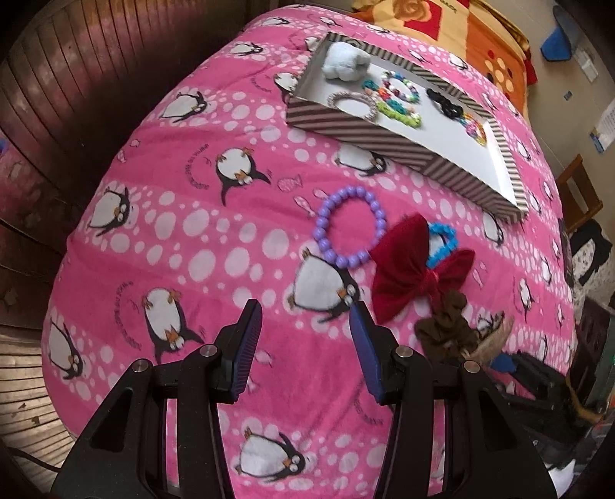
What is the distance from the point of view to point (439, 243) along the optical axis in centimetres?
20.1

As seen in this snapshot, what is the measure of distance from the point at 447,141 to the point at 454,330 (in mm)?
250

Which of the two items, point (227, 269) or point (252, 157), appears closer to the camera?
point (227, 269)

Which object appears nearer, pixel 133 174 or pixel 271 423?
pixel 271 423

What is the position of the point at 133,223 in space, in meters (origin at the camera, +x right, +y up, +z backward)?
(-0.135, 0.022, -0.150)

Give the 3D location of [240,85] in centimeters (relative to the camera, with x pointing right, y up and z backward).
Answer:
(-7.1, 18.4, -20.9)

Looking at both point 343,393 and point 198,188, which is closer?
point 343,393

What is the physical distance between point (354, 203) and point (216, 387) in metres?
0.17

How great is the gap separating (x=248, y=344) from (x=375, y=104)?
27.3 cm

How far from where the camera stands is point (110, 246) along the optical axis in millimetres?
141

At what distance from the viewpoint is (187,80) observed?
201mm

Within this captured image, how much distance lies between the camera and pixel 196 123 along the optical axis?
188 mm

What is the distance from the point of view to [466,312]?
185mm

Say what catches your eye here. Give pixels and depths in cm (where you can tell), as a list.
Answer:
- pale blue scrunchie (343, 59): 20.6 cm
- wooden chair (580, 191)
- red velvet bow (415, 275): 16.4 cm
- black hair tie (446, 102)
- striped tray (346, 128): 19.3 cm
- wooden slatted wall (77, 96)

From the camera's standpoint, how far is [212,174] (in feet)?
0.58

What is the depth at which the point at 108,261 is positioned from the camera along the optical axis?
138 millimetres

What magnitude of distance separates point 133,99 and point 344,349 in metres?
0.44

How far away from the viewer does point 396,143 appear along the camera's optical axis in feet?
0.63
